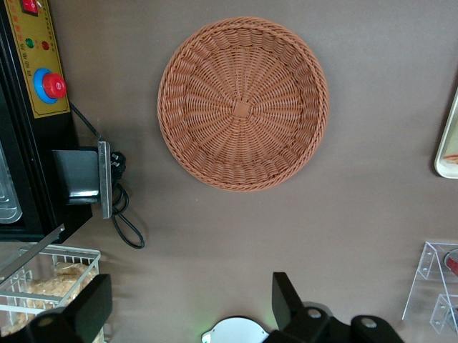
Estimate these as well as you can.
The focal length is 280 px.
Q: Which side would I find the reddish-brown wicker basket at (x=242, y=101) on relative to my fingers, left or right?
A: right
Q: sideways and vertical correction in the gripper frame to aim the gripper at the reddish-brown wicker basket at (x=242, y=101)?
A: right: 35mm, up: 127mm
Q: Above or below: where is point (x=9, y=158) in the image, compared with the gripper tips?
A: above
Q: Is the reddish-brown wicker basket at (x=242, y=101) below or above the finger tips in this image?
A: above
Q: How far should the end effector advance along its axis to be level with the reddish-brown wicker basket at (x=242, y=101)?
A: about 373mm
